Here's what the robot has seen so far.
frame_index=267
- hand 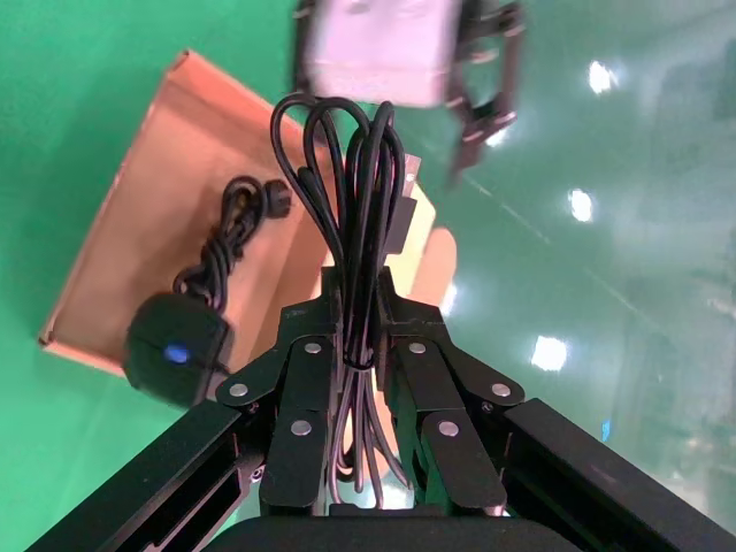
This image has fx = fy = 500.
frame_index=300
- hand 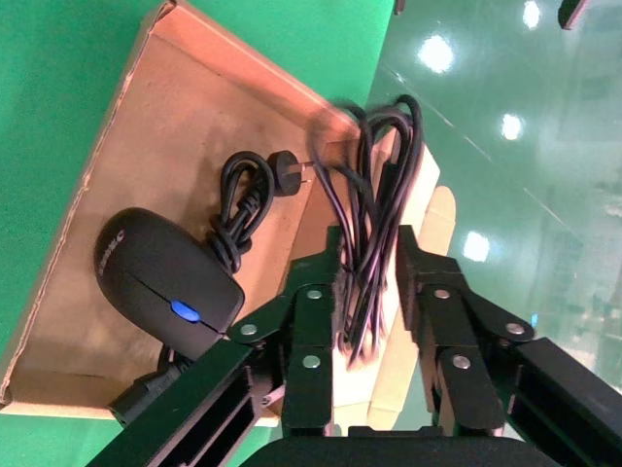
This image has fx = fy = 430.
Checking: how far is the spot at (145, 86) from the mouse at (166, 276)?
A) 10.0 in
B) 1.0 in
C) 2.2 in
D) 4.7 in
D) 4.7 in
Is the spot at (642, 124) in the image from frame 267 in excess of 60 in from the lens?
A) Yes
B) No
B) No
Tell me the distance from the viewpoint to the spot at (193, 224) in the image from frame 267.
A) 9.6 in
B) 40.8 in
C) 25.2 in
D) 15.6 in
D) 15.6 in
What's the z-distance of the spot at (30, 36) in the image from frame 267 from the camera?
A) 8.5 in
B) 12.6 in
B) 12.6 in
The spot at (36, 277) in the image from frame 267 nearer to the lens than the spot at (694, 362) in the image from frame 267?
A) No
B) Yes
B) Yes
